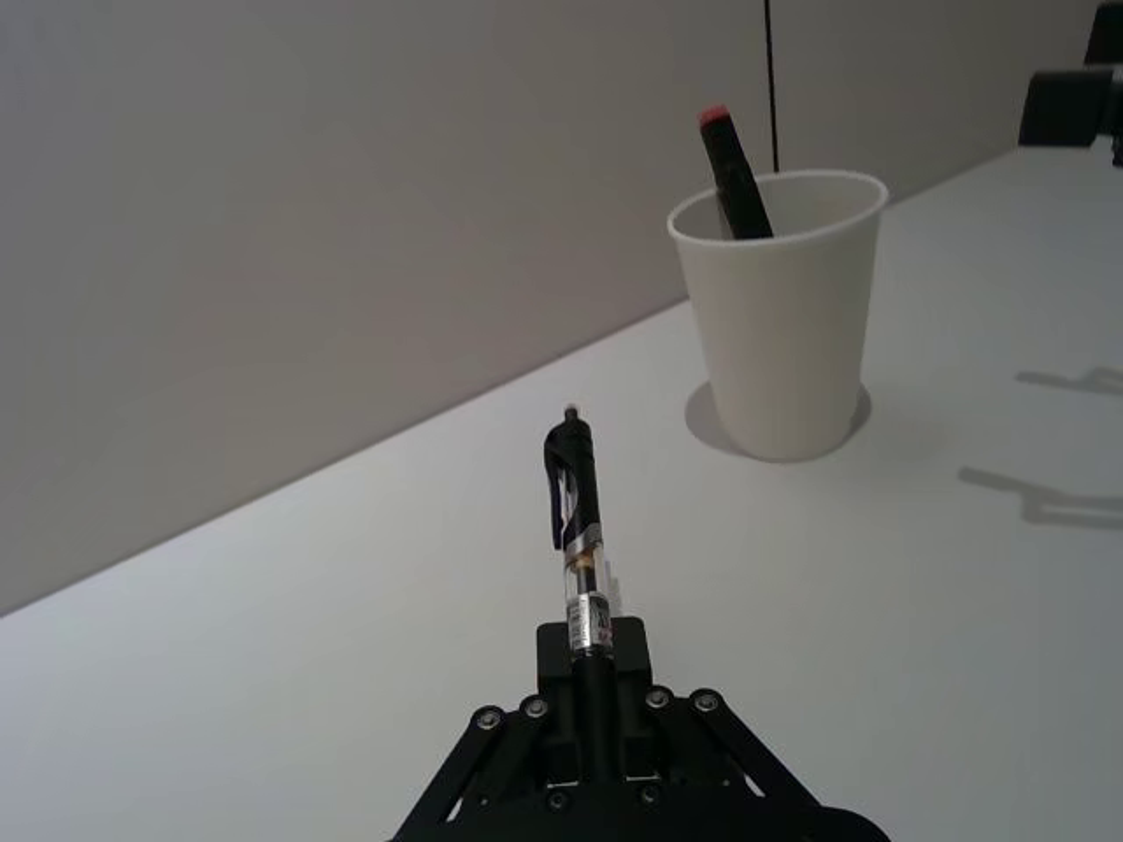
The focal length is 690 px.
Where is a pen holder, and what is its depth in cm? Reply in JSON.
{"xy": [781, 302], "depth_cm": 26.6}
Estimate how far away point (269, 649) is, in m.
0.28
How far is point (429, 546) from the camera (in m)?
0.32
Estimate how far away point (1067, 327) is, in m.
0.36
